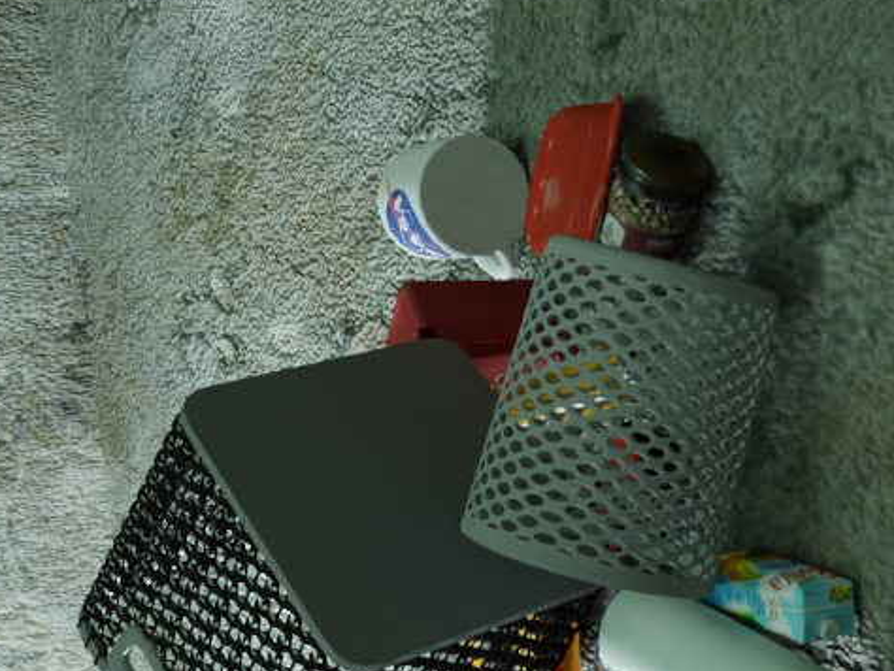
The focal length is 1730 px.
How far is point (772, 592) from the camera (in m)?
1.022
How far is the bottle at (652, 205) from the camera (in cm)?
110.9
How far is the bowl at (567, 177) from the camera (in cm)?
115.3
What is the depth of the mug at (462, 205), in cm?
134.5
